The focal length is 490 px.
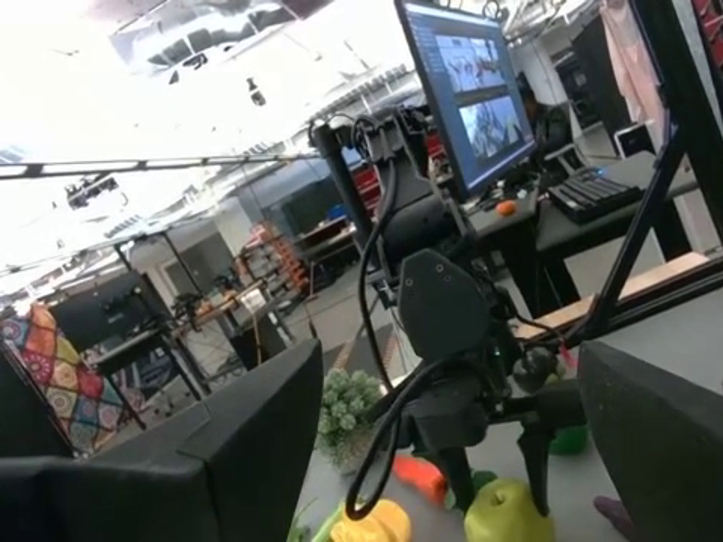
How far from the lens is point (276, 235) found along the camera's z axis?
534.0 centimetres

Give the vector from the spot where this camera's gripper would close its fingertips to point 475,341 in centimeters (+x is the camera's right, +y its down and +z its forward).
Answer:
(5.6, 2.7, 21.3)

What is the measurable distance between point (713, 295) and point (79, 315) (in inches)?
162.00

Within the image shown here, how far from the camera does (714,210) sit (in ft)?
1.959

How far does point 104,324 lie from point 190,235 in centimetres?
146.1

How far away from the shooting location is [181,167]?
498.1 centimetres

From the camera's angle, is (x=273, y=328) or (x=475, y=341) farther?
(x=273, y=328)

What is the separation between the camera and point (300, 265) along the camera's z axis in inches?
212.99

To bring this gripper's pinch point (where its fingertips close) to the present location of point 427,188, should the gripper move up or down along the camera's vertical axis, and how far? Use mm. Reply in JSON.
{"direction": "up", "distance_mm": 90}

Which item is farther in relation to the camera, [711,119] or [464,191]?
[464,191]

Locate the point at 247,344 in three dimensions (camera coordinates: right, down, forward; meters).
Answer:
(-0.978, 0.637, 4.360)

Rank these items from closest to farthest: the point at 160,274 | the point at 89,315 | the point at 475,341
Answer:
the point at 475,341
the point at 89,315
the point at 160,274

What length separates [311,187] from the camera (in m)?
5.353

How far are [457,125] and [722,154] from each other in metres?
0.545

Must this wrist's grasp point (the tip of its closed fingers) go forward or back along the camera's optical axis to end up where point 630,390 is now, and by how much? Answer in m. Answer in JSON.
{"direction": "back", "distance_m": 0.028}

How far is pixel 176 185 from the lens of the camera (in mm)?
5052

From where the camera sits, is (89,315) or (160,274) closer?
(89,315)

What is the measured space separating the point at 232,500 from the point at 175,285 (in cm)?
527.9

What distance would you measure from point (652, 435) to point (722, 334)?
592 millimetres

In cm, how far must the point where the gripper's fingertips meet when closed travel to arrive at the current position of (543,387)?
29.5

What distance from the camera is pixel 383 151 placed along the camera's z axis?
18.93 inches

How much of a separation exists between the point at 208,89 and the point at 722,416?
532.5 cm

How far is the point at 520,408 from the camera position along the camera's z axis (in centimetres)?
37.6

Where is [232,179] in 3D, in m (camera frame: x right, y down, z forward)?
(-1.318, -0.943, 5.209)

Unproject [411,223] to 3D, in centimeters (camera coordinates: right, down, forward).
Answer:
(4.2, -3.9, 40.3)

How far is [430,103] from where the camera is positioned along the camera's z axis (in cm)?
98.0

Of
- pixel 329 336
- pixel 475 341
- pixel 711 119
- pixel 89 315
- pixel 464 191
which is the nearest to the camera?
pixel 475 341
